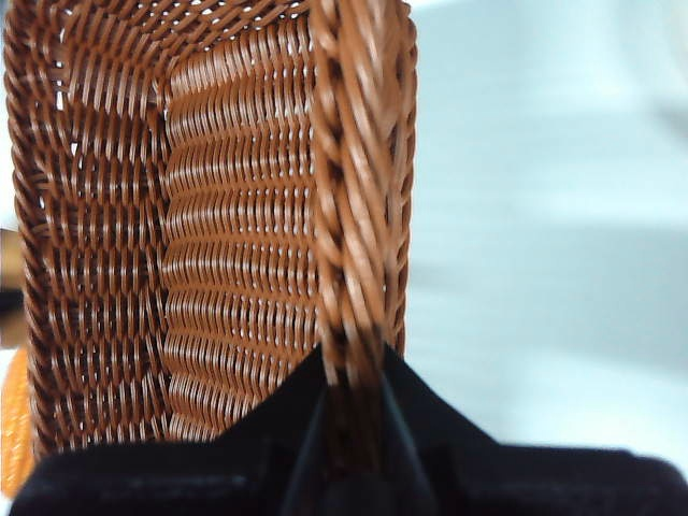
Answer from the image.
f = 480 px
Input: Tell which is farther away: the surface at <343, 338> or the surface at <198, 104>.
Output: The surface at <198, 104>.
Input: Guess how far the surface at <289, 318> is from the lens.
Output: 18.8 centimetres.
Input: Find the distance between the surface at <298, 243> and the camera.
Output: 18.5 centimetres.
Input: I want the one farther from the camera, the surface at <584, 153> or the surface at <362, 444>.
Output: The surface at <584, 153>.
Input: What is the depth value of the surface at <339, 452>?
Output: 10.5 centimetres.
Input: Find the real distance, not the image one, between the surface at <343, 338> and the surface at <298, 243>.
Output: 8.6 centimetres.
